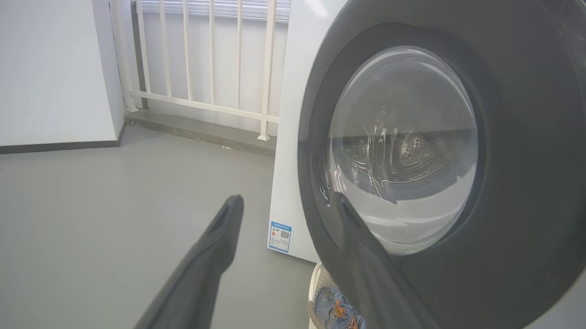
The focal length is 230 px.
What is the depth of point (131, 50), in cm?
158.5
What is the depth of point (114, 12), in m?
1.437
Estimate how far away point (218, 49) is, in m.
1.428
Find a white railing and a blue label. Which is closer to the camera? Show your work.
White railing: at (210, 60), depth ≈ 145.5 cm
Blue label: at (280, 236), depth ≈ 70.5 cm
Compare the depths: 70.5 < 145.5
Closer to the camera: blue label
